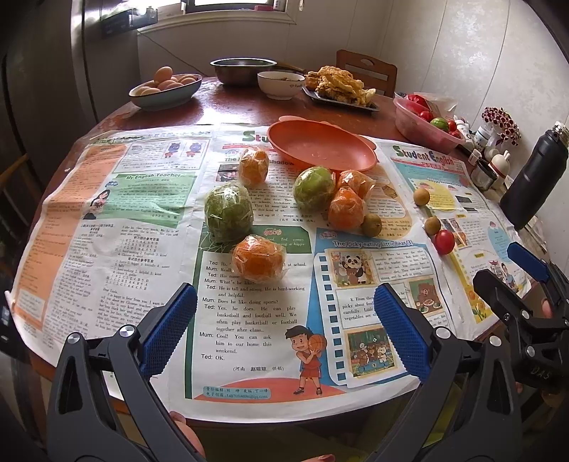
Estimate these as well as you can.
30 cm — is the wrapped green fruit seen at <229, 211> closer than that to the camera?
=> yes
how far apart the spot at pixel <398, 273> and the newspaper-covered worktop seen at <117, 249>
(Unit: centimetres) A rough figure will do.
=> Around 28 cm.
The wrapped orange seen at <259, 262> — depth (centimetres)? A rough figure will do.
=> It's about 15 cm away.
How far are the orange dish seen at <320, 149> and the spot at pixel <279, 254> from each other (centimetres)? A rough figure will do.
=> Best guess: 21 cm.
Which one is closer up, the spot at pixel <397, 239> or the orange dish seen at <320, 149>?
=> Looks like the spot at pixel <397, 239>.
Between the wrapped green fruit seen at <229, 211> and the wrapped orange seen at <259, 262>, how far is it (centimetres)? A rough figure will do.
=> 5 cm or so.
